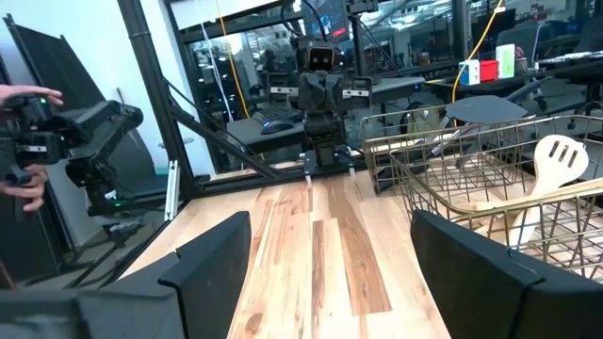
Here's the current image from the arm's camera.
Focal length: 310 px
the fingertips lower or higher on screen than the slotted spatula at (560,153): lower
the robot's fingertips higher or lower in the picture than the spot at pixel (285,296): higher
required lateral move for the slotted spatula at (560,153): right
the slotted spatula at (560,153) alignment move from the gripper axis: right by 329 mm; down by 68 mm
